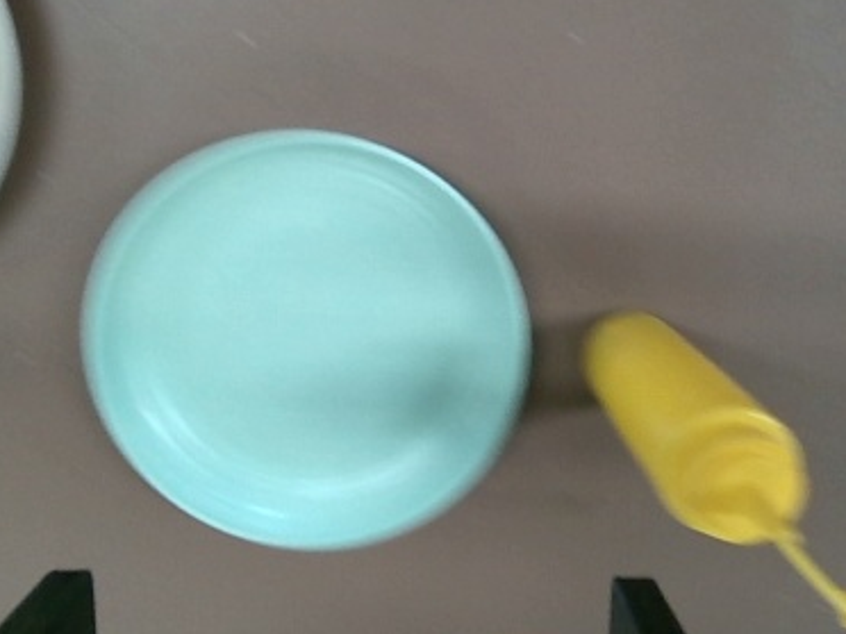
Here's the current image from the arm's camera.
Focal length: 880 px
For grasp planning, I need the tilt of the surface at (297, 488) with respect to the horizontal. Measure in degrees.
23
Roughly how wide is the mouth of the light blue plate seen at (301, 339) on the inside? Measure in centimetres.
19
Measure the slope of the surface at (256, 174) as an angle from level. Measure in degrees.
20
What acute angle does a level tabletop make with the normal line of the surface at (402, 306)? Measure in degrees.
87
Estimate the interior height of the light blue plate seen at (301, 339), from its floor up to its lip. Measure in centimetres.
2
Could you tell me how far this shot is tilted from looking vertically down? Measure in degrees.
16
